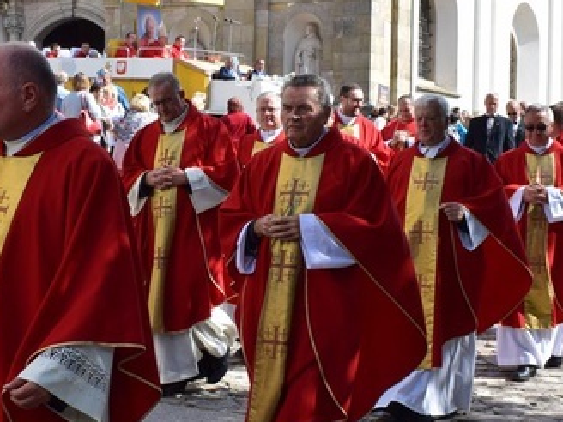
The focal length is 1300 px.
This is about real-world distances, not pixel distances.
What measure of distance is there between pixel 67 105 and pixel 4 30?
1464cm

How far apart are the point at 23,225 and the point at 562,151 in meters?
7.17

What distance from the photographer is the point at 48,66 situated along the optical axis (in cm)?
415

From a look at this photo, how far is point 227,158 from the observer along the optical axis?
29.9ft

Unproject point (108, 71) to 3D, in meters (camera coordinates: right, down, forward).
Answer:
(-2.74, -2.23, 20.60)

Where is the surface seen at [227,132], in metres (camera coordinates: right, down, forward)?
(-0.38, -0.55, 9.14)

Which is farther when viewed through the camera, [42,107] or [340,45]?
[340,45]

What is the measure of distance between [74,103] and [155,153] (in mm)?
7288

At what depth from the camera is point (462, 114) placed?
2310cm

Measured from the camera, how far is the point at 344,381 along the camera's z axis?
579 centimetres

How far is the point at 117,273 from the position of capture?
3.90m

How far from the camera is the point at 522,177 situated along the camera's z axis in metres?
10.4

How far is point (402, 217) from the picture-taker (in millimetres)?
8371

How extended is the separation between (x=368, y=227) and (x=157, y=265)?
3054 mm

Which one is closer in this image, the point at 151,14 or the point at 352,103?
the point at 352,103

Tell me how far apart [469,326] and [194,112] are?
254 centimetres

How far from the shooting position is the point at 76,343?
375 centimetres

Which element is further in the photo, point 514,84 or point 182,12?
point 514,84

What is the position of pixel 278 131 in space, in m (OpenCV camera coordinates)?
(-0.02, -0.65, 10.73)

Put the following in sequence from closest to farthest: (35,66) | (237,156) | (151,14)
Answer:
(35,66) < (237,156) < (151,14)

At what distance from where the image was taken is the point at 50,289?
387cm

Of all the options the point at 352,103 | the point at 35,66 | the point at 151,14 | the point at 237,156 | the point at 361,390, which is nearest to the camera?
the point at 35,66

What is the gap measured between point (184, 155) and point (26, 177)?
16.5 feet
